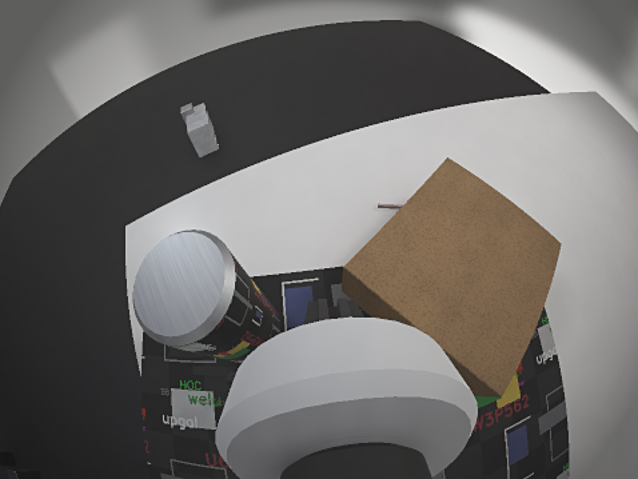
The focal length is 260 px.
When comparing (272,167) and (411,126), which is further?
(411,126)

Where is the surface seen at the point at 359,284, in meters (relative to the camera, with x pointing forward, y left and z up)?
(0.187, -0.030, -0.034)

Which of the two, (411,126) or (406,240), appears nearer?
(406,240)

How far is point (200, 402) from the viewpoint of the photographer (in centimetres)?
18.6

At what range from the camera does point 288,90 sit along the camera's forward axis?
2060 millimetres

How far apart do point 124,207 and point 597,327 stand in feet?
7.249

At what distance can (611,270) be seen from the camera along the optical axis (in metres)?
0.209

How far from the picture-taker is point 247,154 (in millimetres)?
1622

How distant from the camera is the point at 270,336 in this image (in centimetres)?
18.8

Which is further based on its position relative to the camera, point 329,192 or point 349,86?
point 349,86

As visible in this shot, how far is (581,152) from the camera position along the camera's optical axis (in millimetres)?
341

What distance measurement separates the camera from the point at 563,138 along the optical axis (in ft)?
1.191

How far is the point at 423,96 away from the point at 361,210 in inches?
89.29

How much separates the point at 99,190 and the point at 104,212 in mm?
365

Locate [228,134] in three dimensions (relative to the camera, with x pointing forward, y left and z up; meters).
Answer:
(1.765, 0.686, 0.797)

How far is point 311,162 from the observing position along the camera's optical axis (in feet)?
1.063

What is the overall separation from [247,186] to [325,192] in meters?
0.098

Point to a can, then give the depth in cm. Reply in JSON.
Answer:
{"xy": [202, 299], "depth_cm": 11.1}

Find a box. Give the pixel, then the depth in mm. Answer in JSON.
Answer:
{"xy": [459, 274], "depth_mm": 178}
